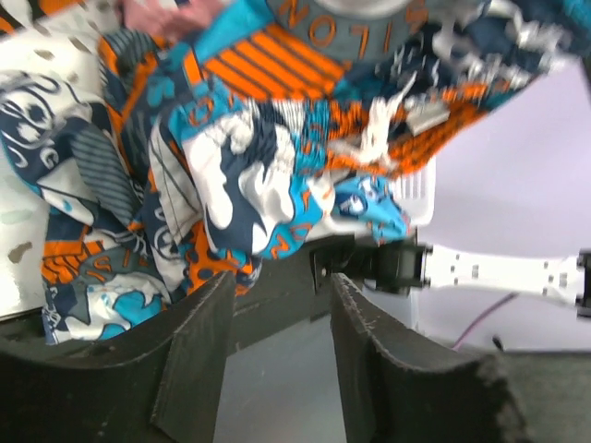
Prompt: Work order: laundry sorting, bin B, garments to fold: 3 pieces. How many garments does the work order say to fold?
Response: The work order says to fold 3 pieces.

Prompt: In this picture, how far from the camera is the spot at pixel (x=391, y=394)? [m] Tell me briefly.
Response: I'd estimate 0.059 m.

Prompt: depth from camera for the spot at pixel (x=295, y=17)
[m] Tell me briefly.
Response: 0.242 m.

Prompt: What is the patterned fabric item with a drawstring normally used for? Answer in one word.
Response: Wearing

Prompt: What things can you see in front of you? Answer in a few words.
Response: Patterned clothing, a black-and-white strap-like object, gripper fingers

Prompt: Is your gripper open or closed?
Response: Your gripper is open.

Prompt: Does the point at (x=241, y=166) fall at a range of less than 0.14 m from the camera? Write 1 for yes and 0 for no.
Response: 0

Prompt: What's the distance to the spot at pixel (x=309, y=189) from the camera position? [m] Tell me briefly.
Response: It's 0.215 m away.

